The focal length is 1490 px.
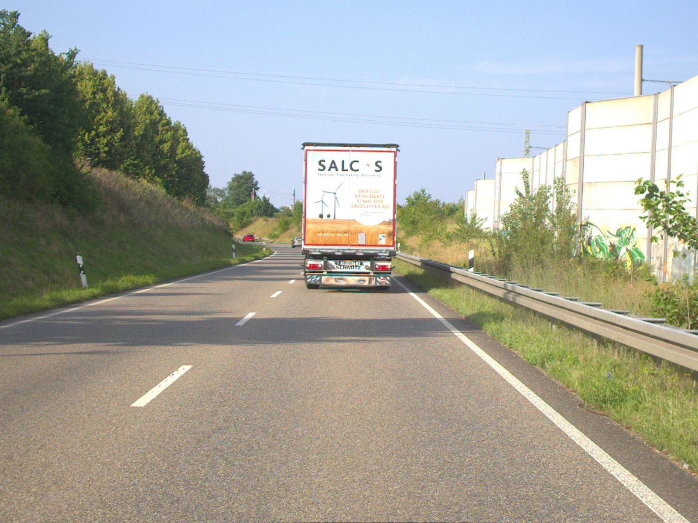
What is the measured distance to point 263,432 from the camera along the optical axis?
458 inches

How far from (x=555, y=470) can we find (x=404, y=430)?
7.27ft

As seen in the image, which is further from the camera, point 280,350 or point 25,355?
point 280,350

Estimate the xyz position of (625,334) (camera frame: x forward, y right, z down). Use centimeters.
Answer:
(1609, 298, 78)

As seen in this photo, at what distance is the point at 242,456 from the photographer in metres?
10.4

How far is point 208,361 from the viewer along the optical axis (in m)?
17.9

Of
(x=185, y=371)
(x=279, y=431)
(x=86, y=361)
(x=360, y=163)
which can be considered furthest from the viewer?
(x=360, y=163)

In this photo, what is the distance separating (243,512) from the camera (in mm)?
8234

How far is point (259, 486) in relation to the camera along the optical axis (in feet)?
29.7

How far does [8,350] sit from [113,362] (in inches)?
82.0

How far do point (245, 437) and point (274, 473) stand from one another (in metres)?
1.68

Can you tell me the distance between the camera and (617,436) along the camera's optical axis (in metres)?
11.3

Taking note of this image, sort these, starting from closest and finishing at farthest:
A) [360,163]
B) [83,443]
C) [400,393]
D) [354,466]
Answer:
[354,466], [83,443], [400,393], [360,163]

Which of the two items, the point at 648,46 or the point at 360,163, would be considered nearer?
the point at 360,163

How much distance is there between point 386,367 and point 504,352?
253 cm

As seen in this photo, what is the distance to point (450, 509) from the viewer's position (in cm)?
841

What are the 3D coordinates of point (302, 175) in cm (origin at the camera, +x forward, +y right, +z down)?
(3966, -123, -228)

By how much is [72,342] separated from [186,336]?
2112mm

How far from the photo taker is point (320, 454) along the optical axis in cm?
1041

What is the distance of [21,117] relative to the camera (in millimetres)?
58564

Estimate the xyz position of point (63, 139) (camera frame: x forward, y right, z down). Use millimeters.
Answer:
(65905, -12546, -5343)

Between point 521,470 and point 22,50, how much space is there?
181 ft

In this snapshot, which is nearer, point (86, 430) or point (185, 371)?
point (86, 430)
